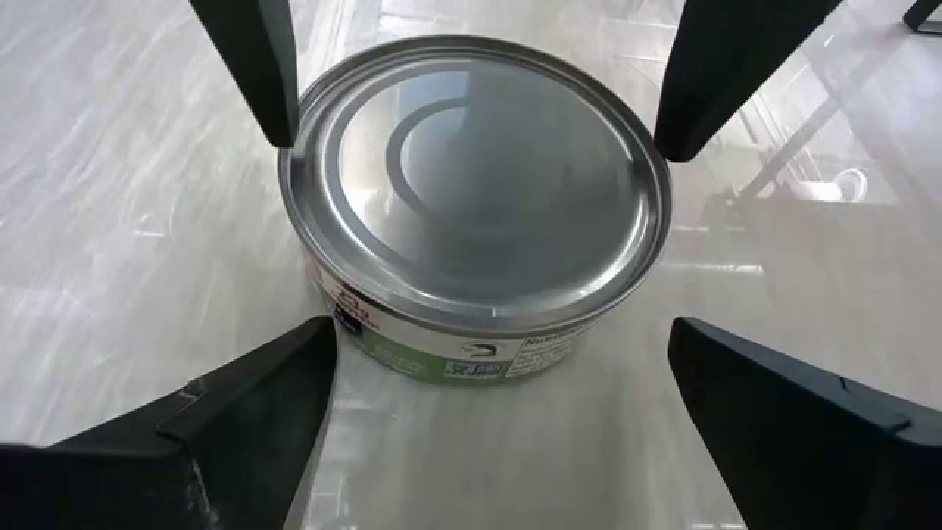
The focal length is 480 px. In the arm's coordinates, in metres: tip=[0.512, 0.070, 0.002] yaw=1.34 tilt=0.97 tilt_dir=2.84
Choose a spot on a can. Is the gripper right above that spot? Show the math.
Can: at (471, 193)
Where the gripper would land: (515, 347)
Offset right in the picture ≈ -0.014 m
Offset up in the picture ≈ 0.023 m
Picture right, in the arm's axes = (cos(yaw), sin(yaw)) = (cos(1.34), sin(1.34)) = (0.229, 0.973)
Picture up, in the arm's axes = (-sin(yaw), cos(yaw)) = (-0.973, 0.229)
Move = offset right * picture right + offset up * picture up = -0.014 * (0.229, 0.973) + 0.023 * (-0.973, 0.229) = (-0.026, -0.008) m
New position = tip + move = (0.512, 0.070) + (-0.026, -0.008) = (0.486, 0.062) m
Length of the move = sqrt((-0.026)^2 + (-0.008)^2) = 0.027 m
Lined up (within 0.02 m)? 0.027 >= 0.02, so no
